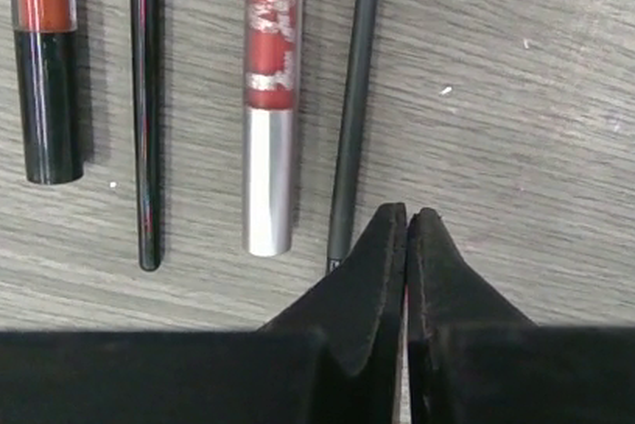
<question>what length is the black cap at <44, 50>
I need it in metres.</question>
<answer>0.039 m</answer>
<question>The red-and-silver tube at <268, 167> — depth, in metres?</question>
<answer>0.173 m</answer>
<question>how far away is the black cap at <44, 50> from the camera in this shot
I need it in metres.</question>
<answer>0.162 m</answer>
